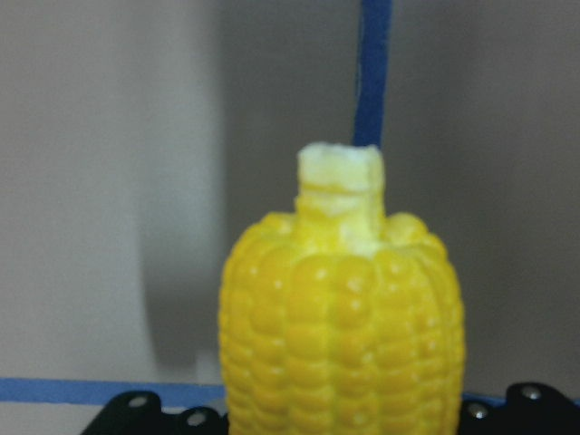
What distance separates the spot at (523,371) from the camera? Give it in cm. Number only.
15.9

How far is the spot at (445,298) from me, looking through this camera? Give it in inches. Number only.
3.8

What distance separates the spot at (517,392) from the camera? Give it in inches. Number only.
4.2

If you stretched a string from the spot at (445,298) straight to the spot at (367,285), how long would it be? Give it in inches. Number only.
0.8

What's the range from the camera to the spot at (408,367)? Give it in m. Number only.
0.090

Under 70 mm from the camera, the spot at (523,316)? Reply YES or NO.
NO

